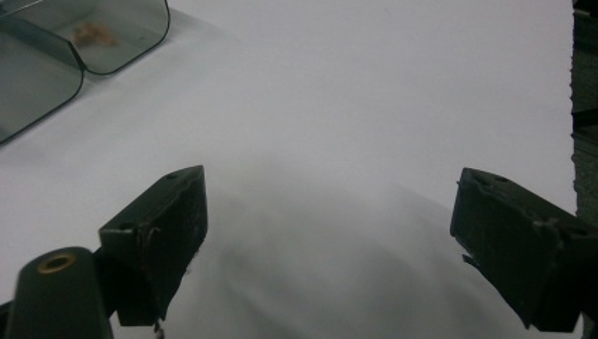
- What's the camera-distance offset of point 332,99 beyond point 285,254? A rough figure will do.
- Approximately 0.05 m.
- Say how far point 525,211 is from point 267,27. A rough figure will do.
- Around 0.19 m.
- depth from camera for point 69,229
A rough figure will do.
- About 0.11 m.
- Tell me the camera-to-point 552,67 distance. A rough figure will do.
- The camera is 0.21 m from point 552,67.
